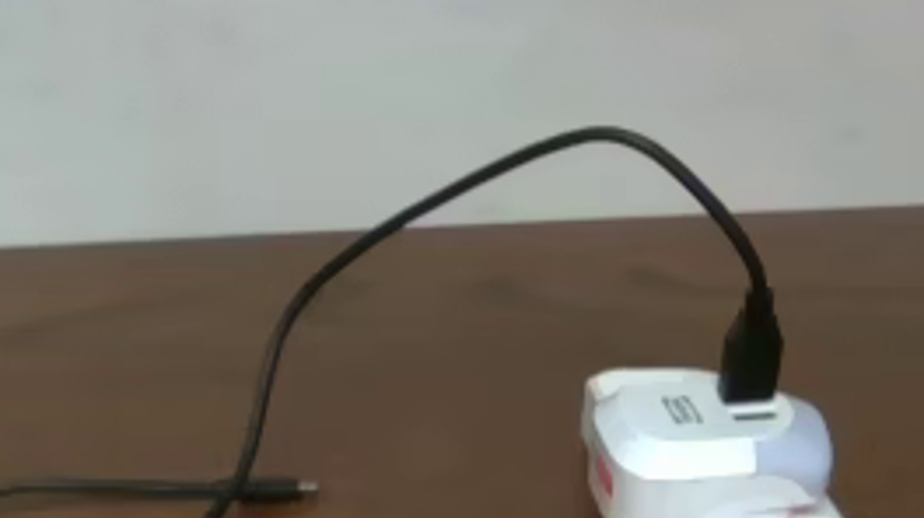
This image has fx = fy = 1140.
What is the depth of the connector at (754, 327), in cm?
35.4
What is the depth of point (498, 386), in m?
0.474
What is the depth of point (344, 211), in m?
0.607
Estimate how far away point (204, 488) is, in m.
0.417
